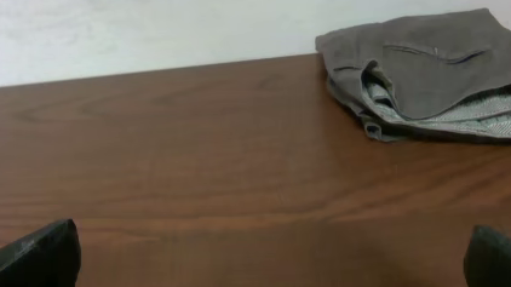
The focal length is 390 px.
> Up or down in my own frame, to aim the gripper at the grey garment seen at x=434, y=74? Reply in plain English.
In the tool frame, pointing straight at the grey garment seen at x=434, y=74 requires the gripper to move down.
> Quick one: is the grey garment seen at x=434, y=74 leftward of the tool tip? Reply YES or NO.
NO
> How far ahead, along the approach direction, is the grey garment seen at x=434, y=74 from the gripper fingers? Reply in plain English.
The forward distance from the fingertips along the gripper's axis to the grey garment seen at x=434, y=74 is 13.4 in.
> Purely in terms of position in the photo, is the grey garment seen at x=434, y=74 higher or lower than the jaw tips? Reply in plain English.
In the photo, the grey garment seen at x=434, y=74 appears higher than the jaw tips.
